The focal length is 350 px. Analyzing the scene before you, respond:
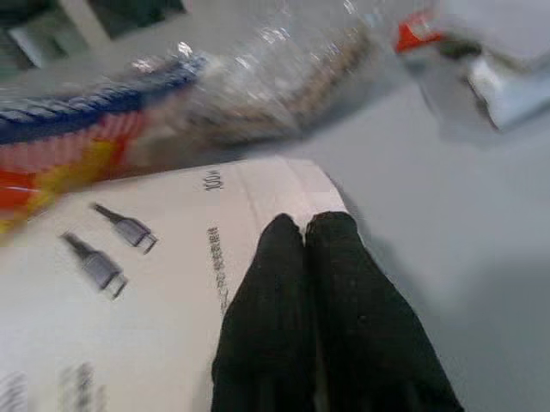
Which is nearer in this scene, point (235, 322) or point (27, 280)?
point (235, 322)

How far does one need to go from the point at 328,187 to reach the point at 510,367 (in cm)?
7.5

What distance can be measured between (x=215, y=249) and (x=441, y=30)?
6.87 inches

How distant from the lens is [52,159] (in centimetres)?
14.1

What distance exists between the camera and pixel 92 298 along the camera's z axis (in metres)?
0.106

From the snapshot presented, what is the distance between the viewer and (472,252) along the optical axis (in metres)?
0.124

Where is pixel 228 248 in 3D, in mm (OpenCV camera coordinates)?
(-15, 13, 108)

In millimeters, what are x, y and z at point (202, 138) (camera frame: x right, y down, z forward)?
(-41, -37, 194)

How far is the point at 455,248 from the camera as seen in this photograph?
12.7 cm

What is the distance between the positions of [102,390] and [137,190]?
7.4 cm

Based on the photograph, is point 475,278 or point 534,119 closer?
point 475,278

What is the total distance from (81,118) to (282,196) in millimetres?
93

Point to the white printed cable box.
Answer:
(130, 284)

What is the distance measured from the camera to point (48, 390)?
88 mm

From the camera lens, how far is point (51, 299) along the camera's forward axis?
108mm

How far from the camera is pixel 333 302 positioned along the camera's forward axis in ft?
0.212

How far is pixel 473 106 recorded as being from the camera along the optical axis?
17.5cm

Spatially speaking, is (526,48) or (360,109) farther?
(360,109)
